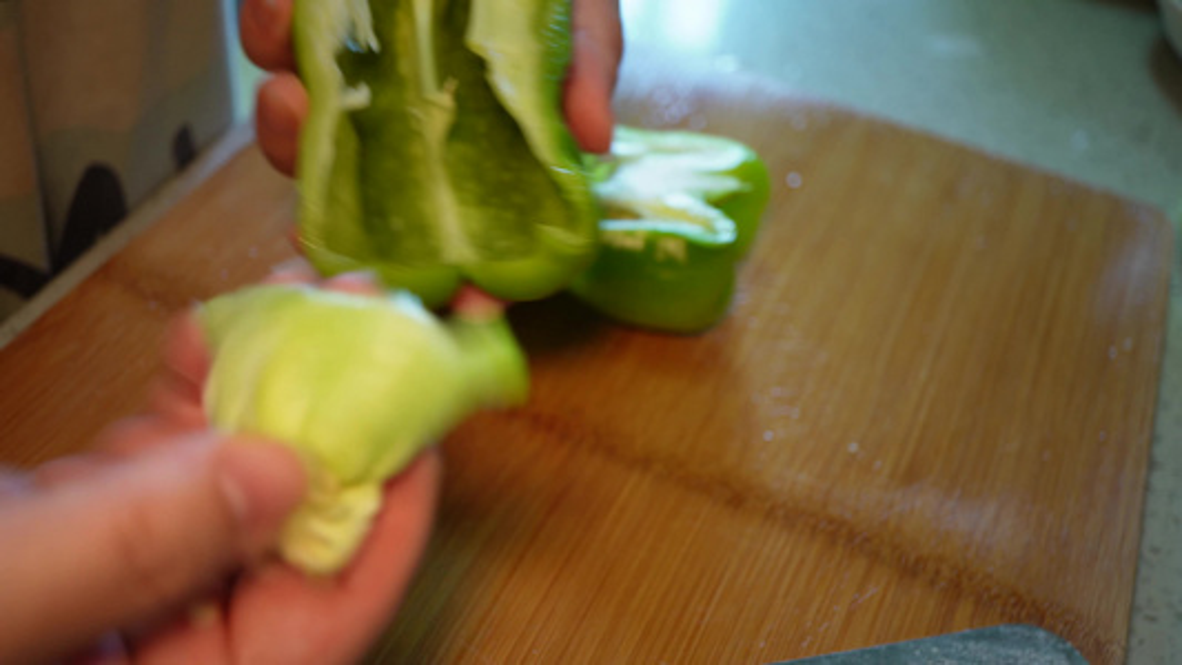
[request] So how far away from us is the surface at x=892, y=260 in this picture? A rough figure will do.
[reply] The camera is 50 cm from the surface at x=892, y=260.
[request] The halved green pepper @ x=673, y=227 — depth? A rough figure will do.
[reply] Estimated at 44 cm.
[request] What's the range from the camera to the surface at x=1032, y=231? A rough figure will do.
[reply] I'd say 51 cm.
